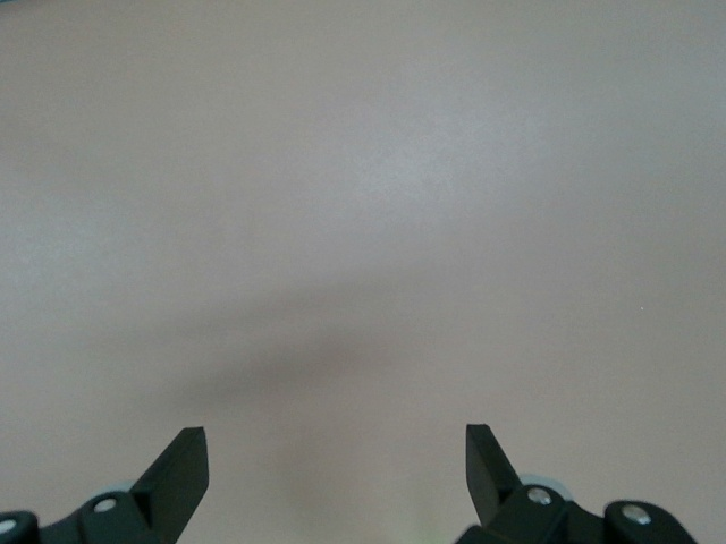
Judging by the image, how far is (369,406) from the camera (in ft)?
2.116

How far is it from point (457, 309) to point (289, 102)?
14.94 inches

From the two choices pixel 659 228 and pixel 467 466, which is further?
pixel 659 228

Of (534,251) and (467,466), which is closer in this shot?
(467,466)

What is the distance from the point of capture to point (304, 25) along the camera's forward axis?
2.015ft

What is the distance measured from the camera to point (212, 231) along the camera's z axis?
63.2 centimetres

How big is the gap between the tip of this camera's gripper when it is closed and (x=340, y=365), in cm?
48.5

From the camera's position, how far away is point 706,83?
1.976ft

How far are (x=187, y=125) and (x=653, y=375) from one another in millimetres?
764

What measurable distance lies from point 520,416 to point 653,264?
0.949 ft

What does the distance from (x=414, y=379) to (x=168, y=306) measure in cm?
37.5

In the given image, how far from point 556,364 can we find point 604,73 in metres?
0.414

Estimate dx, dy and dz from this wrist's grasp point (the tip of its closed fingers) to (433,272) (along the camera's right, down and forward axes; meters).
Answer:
(0.108, -0.062, 0.465)

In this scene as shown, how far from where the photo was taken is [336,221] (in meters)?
0.627

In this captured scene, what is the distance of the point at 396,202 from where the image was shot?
621mm

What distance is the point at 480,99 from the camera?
0.607 metres

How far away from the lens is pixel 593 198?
61.3cm

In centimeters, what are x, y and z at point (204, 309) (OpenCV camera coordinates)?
(-23.5, 5.3, 63.9)

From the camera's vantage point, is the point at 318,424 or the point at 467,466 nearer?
the point at 467,466

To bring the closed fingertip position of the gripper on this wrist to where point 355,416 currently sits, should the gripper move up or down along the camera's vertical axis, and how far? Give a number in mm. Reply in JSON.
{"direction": "down", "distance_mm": 151}

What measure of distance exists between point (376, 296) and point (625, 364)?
374 mm

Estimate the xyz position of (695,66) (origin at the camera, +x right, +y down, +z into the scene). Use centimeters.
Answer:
(45.6, -28.7, 60.1)

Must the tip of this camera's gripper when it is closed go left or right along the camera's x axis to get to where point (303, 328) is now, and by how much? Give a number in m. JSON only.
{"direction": "left", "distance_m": 0.080}

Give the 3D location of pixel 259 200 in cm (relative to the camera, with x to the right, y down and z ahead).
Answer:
(-15.3, -10.6, 62.8)

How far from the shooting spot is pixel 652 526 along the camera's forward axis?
92 millimetres
